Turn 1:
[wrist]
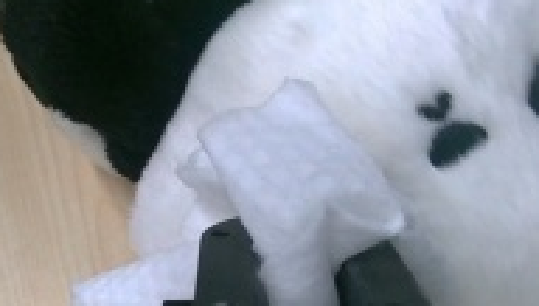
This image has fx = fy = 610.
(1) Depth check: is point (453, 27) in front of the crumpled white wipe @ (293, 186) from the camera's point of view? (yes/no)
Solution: No.
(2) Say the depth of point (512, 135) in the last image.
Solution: ~12.6 centimeters.
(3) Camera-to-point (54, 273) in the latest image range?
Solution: ~20.0 centimeters.
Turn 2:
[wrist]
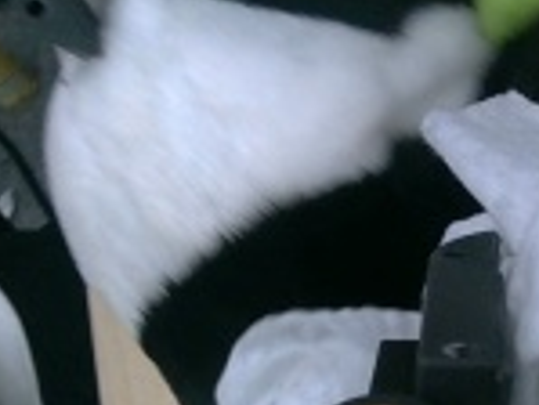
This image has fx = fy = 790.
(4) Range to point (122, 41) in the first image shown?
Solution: ~14.8 centimeters.
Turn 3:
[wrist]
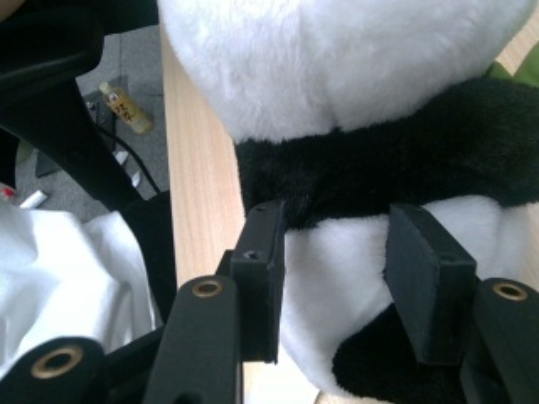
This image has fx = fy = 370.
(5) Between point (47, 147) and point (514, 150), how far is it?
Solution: ~47.6 centimeters.
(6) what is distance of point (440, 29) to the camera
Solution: ~10.6 centimeters.
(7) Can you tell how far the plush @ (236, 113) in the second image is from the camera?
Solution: ~13.9 centimeters.
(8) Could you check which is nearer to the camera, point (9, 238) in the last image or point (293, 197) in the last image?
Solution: Point (293, 197) in the last image.
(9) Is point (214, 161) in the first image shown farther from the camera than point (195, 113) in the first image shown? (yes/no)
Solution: No.
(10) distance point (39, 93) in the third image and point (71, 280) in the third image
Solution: ~19.2 centimeters.
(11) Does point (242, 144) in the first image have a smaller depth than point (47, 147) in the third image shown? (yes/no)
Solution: Yes.
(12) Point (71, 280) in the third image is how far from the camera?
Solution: ~32.3 centimeters.
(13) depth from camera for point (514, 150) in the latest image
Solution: ~11.5 centimeters.
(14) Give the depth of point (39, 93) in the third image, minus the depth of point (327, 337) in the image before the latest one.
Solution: 27.2 centimeters.
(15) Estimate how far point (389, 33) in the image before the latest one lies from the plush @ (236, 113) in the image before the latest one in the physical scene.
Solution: ~2.9 centimeters.
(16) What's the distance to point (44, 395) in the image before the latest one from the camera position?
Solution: ~37.8 centimeters.
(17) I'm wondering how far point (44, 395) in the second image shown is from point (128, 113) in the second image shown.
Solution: ~26.1 centimeters.
